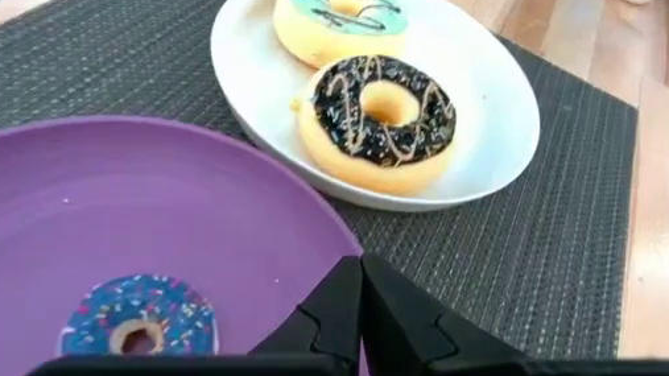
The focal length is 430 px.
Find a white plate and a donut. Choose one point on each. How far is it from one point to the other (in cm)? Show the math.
White plate: at (454, 50), depth ≈ 30.0 cm
Donut: at (339, 17), depth ≈ 24.3 cm
Gap across the image ≈ 8.3 cm
Depth gap = 30.0 - 24.3 = 5.7 cm
Straight-line distance = √(gap across the image² + depth gap²) = √(8.3² + 5.7²) = 10.1 cm
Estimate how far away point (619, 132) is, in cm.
30.9
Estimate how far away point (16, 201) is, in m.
0.16
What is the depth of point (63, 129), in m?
0.17
